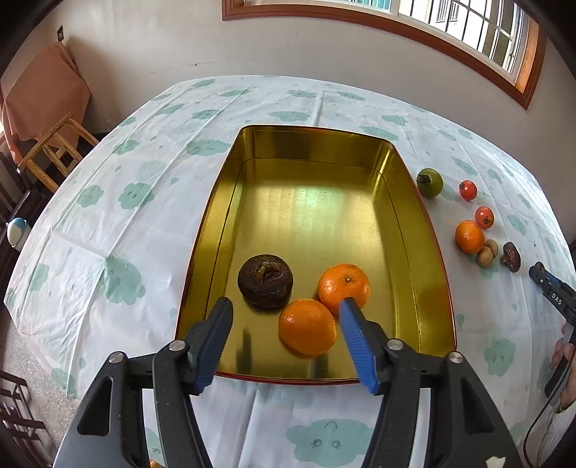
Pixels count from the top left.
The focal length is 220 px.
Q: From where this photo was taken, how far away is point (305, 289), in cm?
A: 17.4 cm
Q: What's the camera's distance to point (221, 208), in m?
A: 0.185 m
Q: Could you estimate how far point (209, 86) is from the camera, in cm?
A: 44.0 cm
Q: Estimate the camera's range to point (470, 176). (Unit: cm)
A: 28.8 cm
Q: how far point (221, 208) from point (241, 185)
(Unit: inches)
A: 2.2 in
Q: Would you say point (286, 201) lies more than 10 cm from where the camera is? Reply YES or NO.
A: YES
